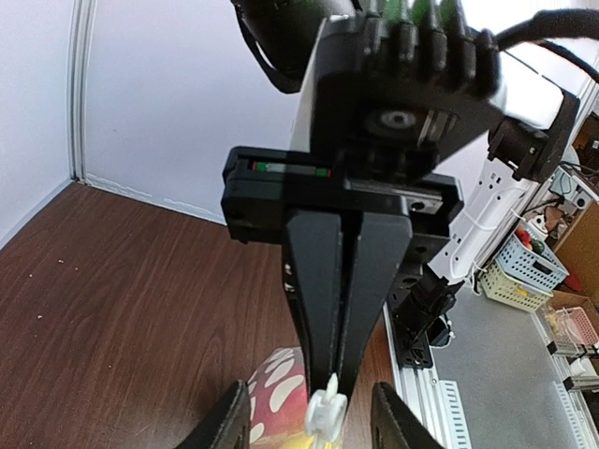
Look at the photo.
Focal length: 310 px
Input: Work out which of the surface at (162, 317) and the surface at (506, 189) is closer to the camera.
Output: the surface at (506, 189)
Input: distance from the surface at (506, 189) to the surface at (253, 367)?
Output: roughly 410 millimetres
Input: Depth of the surface at (150, 139) from the viewer?
Output: roughly 576 millimetres
Input: Note to self: check how much farther the surface at (80, 196) is from the camera than the surface at (366, 380).
Output: roughly 99 millimetres
Input: From the camera, how far is the surface at (218, 433)?
Output: roughly 62 millimetres
Input: Range to the surface at (253, 367)?
Output: roughly 402 millimetres
Input: Measure the surface at (366, 380) to the surface at (218, 433), straight line.
Output: roughly 428 millimetres
